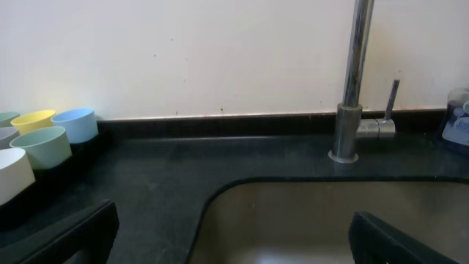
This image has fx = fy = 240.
viewer distance to the faucet at x=352, y=81 (inches) = 14
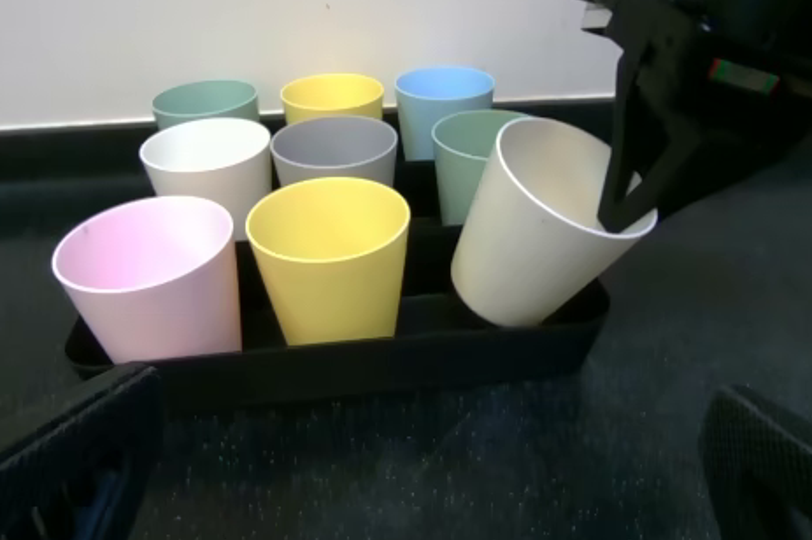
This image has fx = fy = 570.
viewer distance to the white cup at x=530, y=242 (inches) = 9
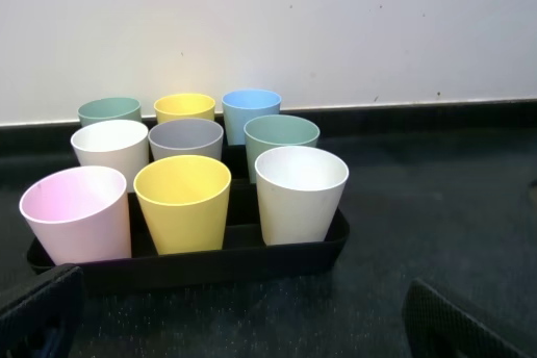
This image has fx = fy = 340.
viewer distance to the tray at x=318, y=250 (inches) = 11
